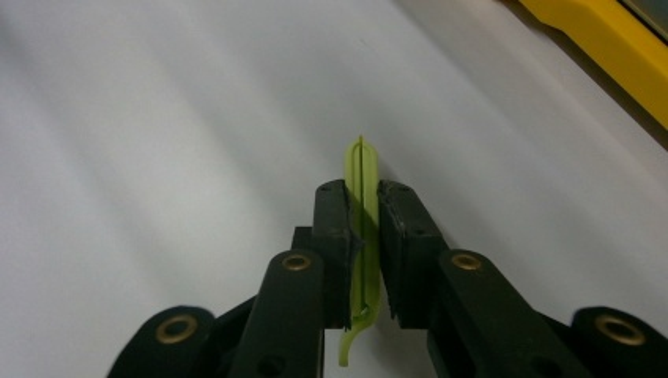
Input: Which of pixel (590, 181) and the thin lime-green plastic strip at (361, 166) is at the greater distance from the camera? It may not be in the frame, in which case answer 'none'.
Output: Pixel (590, 181) is the farther one.
